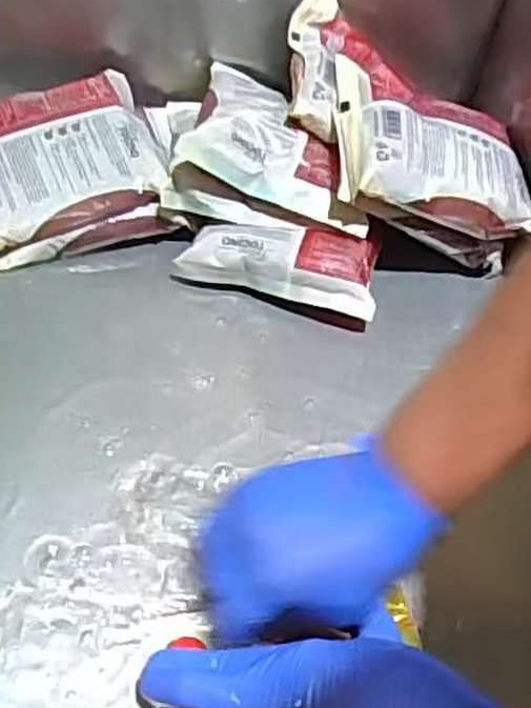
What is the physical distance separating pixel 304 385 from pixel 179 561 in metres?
0.156

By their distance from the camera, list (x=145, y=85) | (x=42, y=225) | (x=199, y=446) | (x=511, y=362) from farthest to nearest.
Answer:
(x=145, y=85) > (x=42, y=225) > (x=199, y=446) > (x=511, y=362)

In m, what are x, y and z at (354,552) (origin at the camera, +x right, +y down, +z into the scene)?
(0.041, 0.092, 0.372)

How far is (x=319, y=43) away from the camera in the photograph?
0.659 m

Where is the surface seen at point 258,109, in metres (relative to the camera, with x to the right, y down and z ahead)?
(-0.006, -0.180, 0.617)

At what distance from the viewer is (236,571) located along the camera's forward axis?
379 mm

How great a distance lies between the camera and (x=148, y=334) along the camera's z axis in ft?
1.850

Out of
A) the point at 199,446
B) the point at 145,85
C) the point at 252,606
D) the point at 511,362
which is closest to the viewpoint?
the point at 511,362

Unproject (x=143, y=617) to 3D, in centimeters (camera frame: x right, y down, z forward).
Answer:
(-6.5, 14.1, 42.5)

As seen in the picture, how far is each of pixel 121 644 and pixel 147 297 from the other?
10.27 inches

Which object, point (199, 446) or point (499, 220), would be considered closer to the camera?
point (199, 446)

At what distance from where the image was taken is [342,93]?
2.057ft

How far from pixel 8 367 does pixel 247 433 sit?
0.529 ft

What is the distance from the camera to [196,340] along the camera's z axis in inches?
22.22

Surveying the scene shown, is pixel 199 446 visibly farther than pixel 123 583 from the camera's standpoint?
Yes

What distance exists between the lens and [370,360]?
1.865ft

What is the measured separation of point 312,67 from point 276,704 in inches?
18.39

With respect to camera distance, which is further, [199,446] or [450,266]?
[450,266]

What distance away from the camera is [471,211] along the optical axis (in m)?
0.588

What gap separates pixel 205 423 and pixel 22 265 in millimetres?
188

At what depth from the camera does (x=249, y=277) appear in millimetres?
586

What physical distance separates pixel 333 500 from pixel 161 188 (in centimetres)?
30.2

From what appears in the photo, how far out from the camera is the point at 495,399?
13.33 inches
